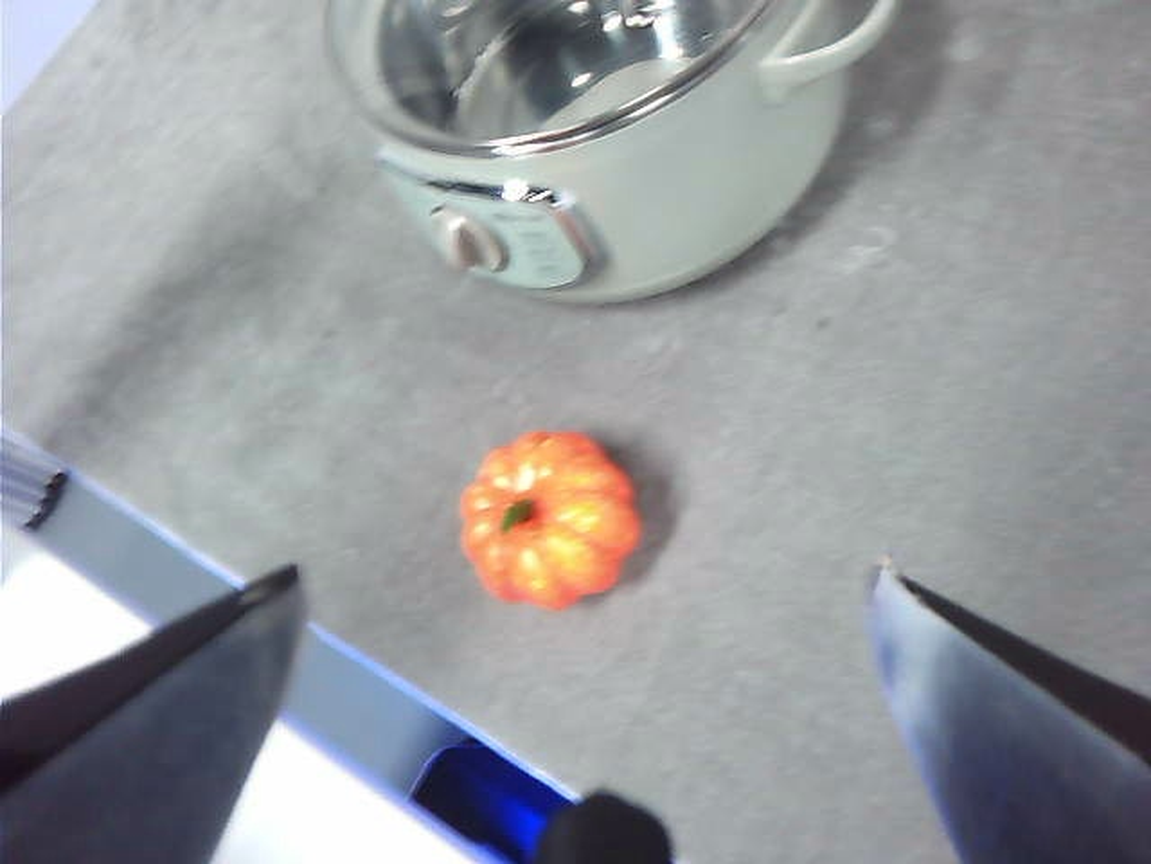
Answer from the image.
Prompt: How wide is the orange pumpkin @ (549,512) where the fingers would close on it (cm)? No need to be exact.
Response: About 8 cm.

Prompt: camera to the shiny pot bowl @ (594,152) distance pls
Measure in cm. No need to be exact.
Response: About 33 cm.

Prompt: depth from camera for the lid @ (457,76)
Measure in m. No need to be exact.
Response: About 0.48 m.

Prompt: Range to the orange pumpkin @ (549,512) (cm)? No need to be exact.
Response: About 36 cm.

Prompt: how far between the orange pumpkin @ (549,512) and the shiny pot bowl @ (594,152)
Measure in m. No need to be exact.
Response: About 0.15 m.

